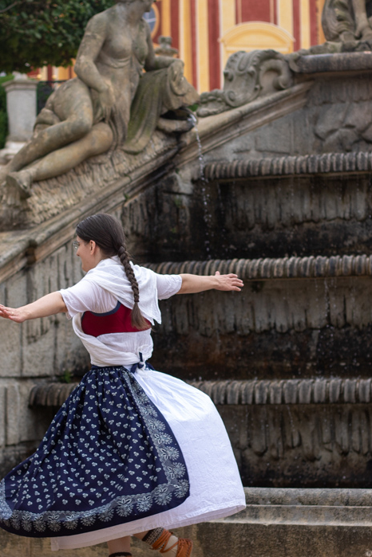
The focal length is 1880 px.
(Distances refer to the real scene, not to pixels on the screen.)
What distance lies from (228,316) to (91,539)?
6.31 meters

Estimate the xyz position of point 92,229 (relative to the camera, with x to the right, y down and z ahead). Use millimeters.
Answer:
(-349, -181, 6989)

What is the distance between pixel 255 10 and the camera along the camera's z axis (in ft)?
186

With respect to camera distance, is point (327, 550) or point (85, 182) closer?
point (327, 550)

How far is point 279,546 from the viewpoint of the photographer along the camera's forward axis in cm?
763

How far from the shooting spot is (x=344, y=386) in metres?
10.6

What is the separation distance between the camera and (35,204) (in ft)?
41.8

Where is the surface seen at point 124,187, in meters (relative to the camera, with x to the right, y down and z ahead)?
(-0.46, -0.68, 13.95)

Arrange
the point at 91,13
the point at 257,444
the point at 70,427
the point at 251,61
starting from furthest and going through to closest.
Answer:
the point at 91,13 > the point at 251,61 > the point at 257,444 > the point at 70,427

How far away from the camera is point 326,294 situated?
12.5 meters

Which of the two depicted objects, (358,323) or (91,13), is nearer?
(358,323)

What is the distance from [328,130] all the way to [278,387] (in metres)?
5.83

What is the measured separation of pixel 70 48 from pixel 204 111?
8.61 meters

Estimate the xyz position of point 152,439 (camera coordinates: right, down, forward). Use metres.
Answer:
(-0.12, 0.57, 6.62)

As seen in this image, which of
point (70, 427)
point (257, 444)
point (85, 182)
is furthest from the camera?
point (85, 182)

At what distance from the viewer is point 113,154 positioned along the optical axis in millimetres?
13977

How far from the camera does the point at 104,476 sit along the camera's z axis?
6572mm

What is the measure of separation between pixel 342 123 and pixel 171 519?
392 inches

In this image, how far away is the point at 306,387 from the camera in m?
10.6

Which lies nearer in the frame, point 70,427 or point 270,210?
point 70,427

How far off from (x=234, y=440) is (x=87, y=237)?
4.44 meters

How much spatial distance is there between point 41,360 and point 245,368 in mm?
1374

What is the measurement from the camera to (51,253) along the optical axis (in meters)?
12.6
